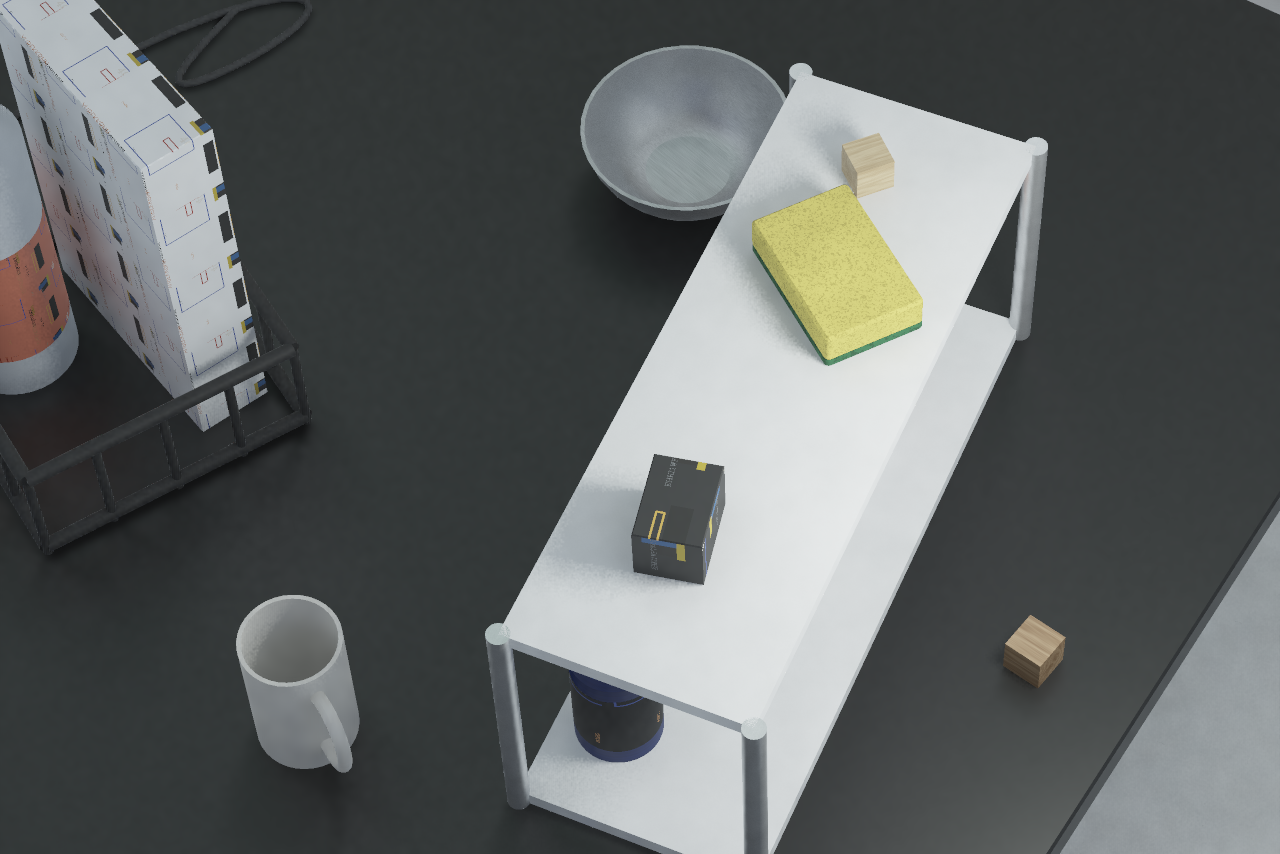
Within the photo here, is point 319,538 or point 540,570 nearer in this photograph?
point 540,570

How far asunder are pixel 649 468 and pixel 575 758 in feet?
0.760

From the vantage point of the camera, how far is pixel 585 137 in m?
2.641

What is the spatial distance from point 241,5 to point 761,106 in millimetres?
426

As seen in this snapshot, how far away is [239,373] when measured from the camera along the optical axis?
8.140 ft

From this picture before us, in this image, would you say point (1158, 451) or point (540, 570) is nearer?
point (540, 570)

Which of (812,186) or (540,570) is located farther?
(812,186)

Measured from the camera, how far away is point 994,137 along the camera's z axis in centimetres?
242.3

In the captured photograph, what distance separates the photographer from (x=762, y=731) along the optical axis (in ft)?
7.116

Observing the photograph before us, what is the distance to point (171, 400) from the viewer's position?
247.1cm

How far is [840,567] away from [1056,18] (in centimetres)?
53.6

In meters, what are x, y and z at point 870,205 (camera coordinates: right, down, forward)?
(0.154, -0.148, 2.394)

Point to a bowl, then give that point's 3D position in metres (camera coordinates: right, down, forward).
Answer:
(679, 129), at (0.030, -0.225, 2.704)

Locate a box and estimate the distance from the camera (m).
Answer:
[678, 519], 2.205 m

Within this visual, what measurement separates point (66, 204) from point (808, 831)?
0.692 m

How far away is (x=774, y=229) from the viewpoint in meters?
2.347

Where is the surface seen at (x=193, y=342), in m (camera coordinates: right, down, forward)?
(-0.311, -0.059, 2.485)

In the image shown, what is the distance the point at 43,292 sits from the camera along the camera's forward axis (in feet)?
8.281

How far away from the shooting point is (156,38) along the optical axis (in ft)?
9.099
